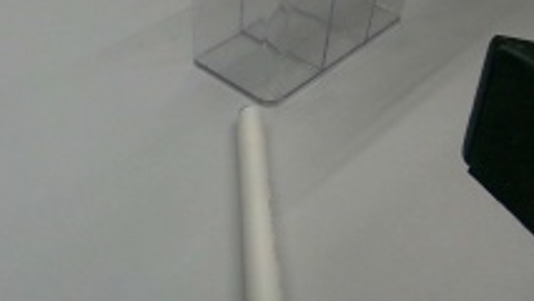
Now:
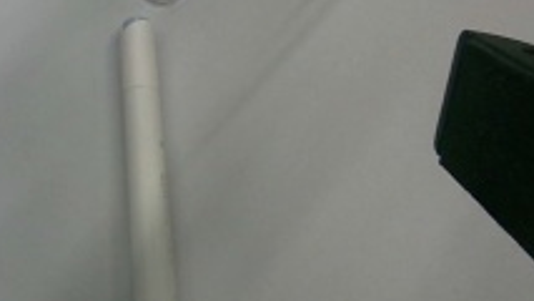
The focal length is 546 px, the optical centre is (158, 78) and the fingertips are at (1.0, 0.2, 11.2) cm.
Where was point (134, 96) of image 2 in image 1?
[247, 151]
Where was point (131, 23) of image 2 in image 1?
[245, 108]
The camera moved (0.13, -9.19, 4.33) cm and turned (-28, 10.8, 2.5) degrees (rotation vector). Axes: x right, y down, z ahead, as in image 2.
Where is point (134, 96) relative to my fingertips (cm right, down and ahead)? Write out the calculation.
Match in image 1: (247, 151)
Lens distortion: small
With the camera's turn undone = (247, 151) rotated by (28, -10.8, -2.5) degrees = (140, -127)
Disparity in y = -127 - 96 = -223 px
Pixels from centre = -127 - 78 = -205 px
Depth = (focal length · move down - pixels from centre · move ahead) / disparity = (546 · (-9.19) - (-205) · 4.33) / (-223) = (-5017.74 - (-887.65)) / (-223) = -4130.09 / (-223) = 18.5 cm
Right of the camera = (x - centre x) · depth / focal length = (134 - 158) · 18.5 / 546 = -0.8 cm
Down from the camera = (y - centre y) · depth / focal length = (96 - 78) · 18.5 / 546 = 0.6 cm
From the fingertips = (right, down, depth) - fingertips = (-0.8, 0.6, 18.5) - (1.0, 0.2, 11.2) = (-1.8, 0.4, 7.3) cm
Between the fingers? no
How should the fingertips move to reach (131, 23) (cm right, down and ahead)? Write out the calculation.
Match in image 1: (245, 108)
Lens distortion: small
With the camera's turn undone = (245, 108) rotated by (28, -10.8, -2.5) degrees = (138, -176)
Disparity in y = -176 - 23 = -199 px
Pixels from centre = -176 - 78 = -254 px
Depth = (focal length · move down - pixels from centre · move ahead) / disparity = (546 · (-9.19) - (-254) · 4.33) / (-199) = (-5017.74 - (-1099.82)) / (-199) = -3917.92 / (-199) = 19.7 cm
Right of the camera = (x - centre x) · depth / focal length = (131 - 158) · 19.7 / 546 = -1.0 cm
Down from the camera = (y - centre y) · depth / focal length = (23 - 78) · 19.7 / 546 = -2.0 cm
From the fingertips = (right, down, depth) - fingertips = (-1.0, -2.0, 19.7) - (1.0, 0.2, 11.2) = (-2.0, -2.2, 8.5) cm
Between the fingers? no
